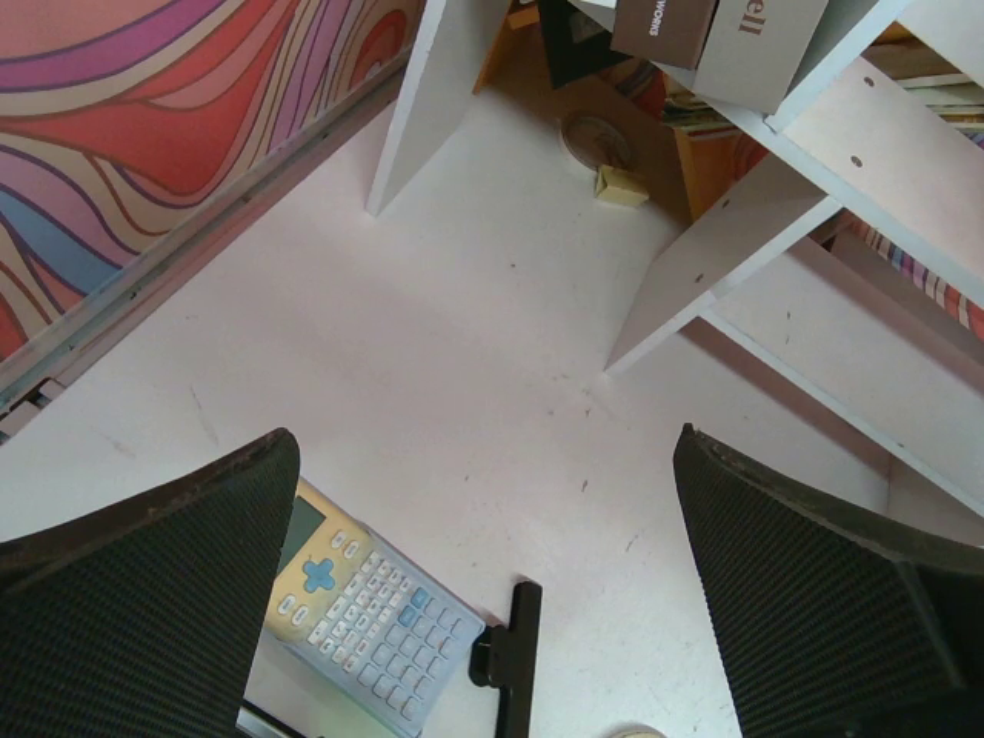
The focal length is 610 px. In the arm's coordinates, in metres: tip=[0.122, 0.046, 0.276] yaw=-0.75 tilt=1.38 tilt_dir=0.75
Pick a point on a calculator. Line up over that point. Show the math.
Calculator: at (354, 606)
Spot straight below the gripper: (330, 584)
Offset right in the image ≈ 0.016 m
Offset up in the image ≈ -0.011 m
Image right, in the arm's axes = (cos(yaw), sin(yaw)) = (cos(-0.75), sin(-0.75)) = (0.732, -0.682)
Image up, in the arm's axes = (-sin(yaw), cos(yaw)) = (0.682, 0.732)
Move = offset right * image right + offset up * image up = 0.016 * (0.732, -0.682) + (-0.011) * (0.682, 0.732) = (0.004, -0.019) m
New position = tip + move = (0.122, 0.046) + (0.004, -0.019) = (0.126, 0.027) m
Distance to move = sqrt(0.004^2 + (-0.019)^2) = 0.019 m
Lined up already (within 0.02 m)? 0.019 < 0.02, so yes
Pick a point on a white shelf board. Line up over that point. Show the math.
White shelf board: at (807, 315)
Spot straight below the gripper: (330, 584)
Offset right in the image ≈ 0.320 m
Offset up in the image ≈ 0.199 m
Image right, in the arm's axes = (cos(yaw), sin(yaw)) = (cos(-0.75), sin(-0.75)) = (0.732, -0.682)
Image up, in the arm's axes = (-sin(yaw), cos(yaw)) = (0.682, 0.732)
Move = offset right * image right + offset up * image up = 0.320 * (0.732, -0.682) + 0.199 * (0.682, 0.732) = (0.370, -0.073) m
New position = tip + move = (0.122, 0.046) + (0.370, -0.073) = (0.492, -0.027) m
Distance to move = sqrt(0.370^2 + (-0.073)^2) = 0.377 m
Lined up already (within 0.02 m)? 0.377 >= 0.02, so no
